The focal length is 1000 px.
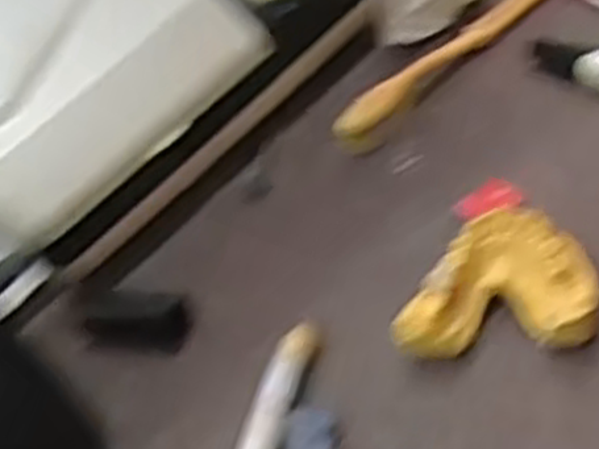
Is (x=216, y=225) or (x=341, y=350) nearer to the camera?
(x=341, y=350)

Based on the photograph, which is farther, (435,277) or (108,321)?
(108,321)

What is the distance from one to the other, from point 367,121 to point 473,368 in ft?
0.40

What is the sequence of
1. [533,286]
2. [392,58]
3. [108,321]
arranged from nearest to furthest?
[533,286], [108,321], [392,58]

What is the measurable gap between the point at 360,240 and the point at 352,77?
0.08 metres

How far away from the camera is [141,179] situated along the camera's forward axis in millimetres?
403

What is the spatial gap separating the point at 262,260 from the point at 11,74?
0.369ft

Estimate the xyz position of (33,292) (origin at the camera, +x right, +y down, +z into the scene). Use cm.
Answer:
(-9.6, 2.6, 39.8)

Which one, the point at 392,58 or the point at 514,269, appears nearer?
the point at 514,269

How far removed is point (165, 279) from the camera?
0.40 meters

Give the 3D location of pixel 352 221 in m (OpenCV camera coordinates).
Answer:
(0.022, -0.001, 0.408)

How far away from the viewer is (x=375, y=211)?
0.41 m

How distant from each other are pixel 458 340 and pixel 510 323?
0.02m

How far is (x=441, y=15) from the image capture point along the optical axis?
1.460ft

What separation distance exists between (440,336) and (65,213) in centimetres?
15.0

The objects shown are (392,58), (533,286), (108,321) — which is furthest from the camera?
(392,58)

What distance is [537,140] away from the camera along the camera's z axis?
1.330 feet

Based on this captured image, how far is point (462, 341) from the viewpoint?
33.9cm

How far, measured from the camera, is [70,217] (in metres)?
0.40

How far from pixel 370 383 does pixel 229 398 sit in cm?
5.1

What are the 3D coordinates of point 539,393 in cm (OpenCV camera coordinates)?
(8.1, 5.7, 33.1)

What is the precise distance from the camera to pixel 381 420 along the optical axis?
34.4 cm

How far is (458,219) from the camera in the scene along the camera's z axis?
38.9cm
